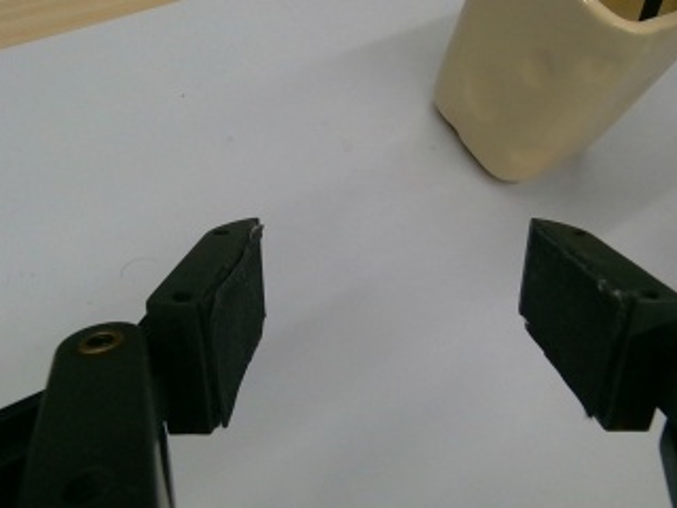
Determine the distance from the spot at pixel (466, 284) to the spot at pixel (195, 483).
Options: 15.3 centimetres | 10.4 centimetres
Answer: 15.3 centimetres
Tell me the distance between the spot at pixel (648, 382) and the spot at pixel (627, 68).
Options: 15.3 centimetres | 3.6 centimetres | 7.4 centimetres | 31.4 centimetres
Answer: 15.3 centimetres
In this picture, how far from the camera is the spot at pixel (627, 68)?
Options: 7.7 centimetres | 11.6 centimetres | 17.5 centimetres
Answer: 17.5 centimetres
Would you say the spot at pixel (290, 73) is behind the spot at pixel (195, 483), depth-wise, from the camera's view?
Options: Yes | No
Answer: Yes
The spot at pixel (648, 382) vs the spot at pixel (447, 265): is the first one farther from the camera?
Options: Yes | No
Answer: No
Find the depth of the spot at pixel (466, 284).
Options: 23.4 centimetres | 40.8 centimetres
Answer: 23.4 centimetres
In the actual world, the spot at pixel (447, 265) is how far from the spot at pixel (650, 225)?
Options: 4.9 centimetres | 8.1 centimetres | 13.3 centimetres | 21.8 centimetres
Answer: 13.3 centimetres
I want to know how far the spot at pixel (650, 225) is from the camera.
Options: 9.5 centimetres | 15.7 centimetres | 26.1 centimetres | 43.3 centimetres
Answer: 26.1 centimetres
